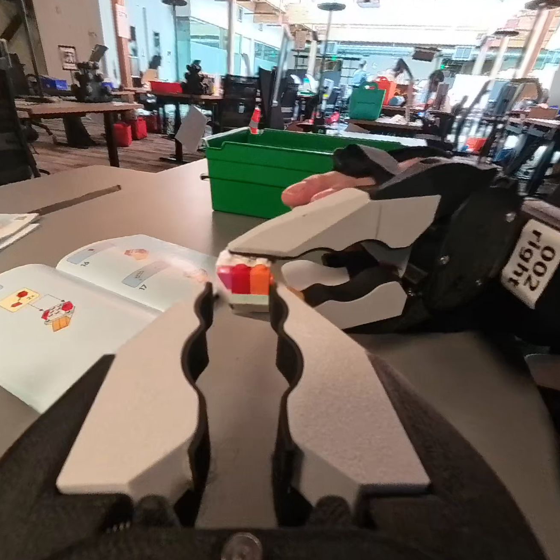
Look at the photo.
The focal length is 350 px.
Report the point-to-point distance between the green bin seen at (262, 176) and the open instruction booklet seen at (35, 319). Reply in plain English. Estimated: 35.6cm.
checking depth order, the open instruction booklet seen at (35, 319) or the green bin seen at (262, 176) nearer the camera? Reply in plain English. The open instruction booklet, I think.
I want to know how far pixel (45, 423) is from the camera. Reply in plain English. Pixel (45, 423) sits about 6.6cm away.
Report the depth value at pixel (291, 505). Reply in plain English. Maybe 15.9cm.
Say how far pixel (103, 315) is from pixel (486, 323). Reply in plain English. The distance is about 33.4cm.
